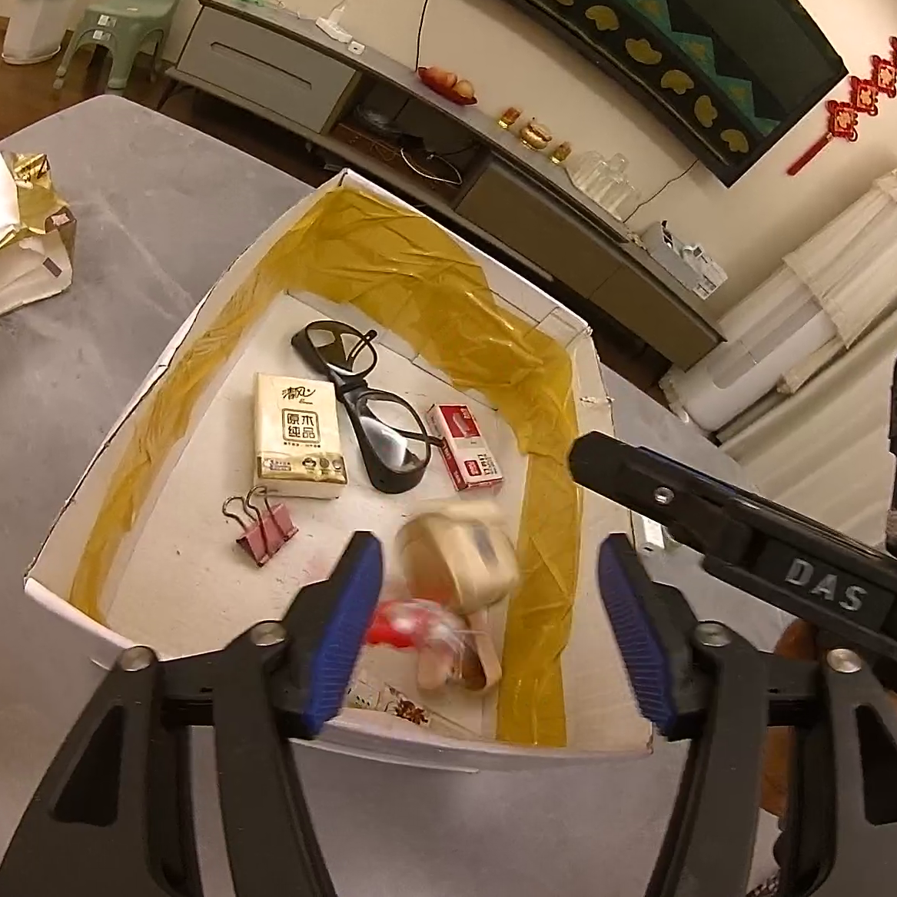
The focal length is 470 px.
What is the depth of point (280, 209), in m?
0.414
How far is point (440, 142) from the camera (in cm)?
151.2
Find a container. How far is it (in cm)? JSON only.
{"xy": [105, 451], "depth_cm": 10.4}
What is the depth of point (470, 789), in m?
0.211
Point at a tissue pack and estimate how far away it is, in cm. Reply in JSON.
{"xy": [297, 436], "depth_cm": 25.8}
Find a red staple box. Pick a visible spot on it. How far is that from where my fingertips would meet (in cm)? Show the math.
Where the fingertips would meet: at (488, 541), depth ≈ 13.1 cm
Red staple box: at (466, 447), depth ≈ 35.6 cm
Forward = object depth − fingertip depth = 35.6 − 13.1 = 22.5 cm
Right of the fingertips ≈ -1.7 cm
Down from the fingertips ≈ -1.3 cm
Total distance = √(forward² + right² + down²) = √(22.5² + (-1.7)² + (-1.3)²) = 22.6 cm
